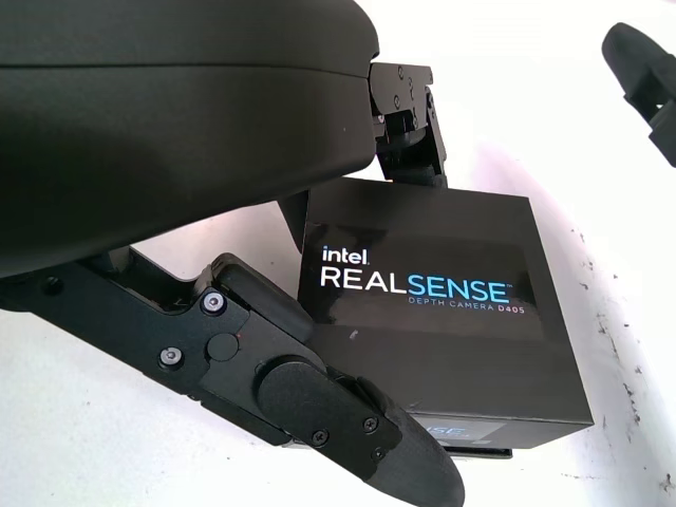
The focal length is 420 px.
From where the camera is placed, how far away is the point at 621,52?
261 millimetres

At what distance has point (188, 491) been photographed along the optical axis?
165mm

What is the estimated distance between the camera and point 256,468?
176 mm

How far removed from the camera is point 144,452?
16.8 centimetres

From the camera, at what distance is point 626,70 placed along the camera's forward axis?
10.18 inches

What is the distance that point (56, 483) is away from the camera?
0.511ft

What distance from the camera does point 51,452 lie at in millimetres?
160

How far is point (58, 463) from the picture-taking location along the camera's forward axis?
0.522 feet

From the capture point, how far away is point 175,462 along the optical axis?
6.66 inches
